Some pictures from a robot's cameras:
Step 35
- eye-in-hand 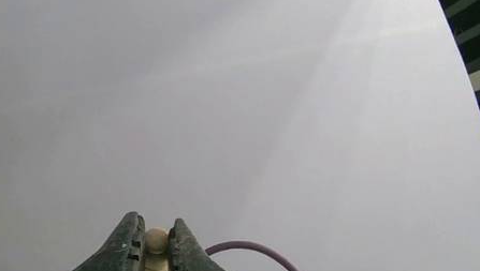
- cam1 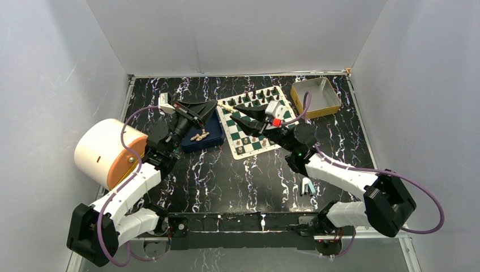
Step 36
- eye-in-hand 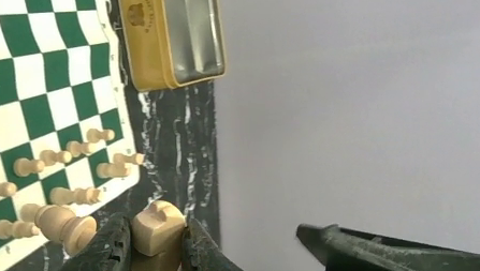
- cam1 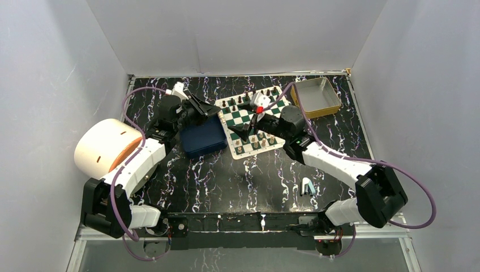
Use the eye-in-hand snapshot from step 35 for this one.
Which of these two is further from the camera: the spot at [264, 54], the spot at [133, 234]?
The spot at [264, 54].
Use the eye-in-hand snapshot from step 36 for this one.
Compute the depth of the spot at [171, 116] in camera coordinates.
Roughly 65.8 cm from the viewpoint.
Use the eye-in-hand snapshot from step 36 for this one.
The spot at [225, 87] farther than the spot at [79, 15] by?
About 37.3 cm.
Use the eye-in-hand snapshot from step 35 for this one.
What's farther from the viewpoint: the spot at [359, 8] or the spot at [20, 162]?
Farther: the spot at [359, 8]
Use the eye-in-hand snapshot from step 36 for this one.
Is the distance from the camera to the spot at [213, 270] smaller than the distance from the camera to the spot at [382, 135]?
Yes
